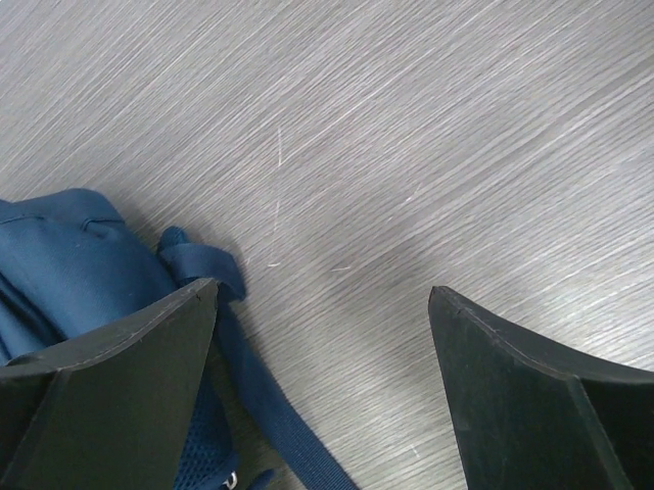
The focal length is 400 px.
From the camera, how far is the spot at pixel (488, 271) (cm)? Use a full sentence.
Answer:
From the lens, the spot at pixel (488, 271) is about 22.4 cm away.
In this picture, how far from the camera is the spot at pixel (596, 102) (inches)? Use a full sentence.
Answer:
The spot at pixel (596, 102) lies at roughly 8.4 in from the camera.
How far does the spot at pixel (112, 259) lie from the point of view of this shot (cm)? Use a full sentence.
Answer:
Along the camera's viewing axis, the spot at pixel (112, 259) is 23.0 cm out.
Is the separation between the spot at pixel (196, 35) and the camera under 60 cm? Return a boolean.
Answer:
true
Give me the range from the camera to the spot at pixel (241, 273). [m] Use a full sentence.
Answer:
The range from the camera to the spot at pixel (241, 273) is 0.275 m.
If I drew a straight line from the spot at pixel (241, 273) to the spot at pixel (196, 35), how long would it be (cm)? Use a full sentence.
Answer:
The distance of the spot at pixel (241, 273) from the spot at pixel (196, 35) is about 18.8 cm.
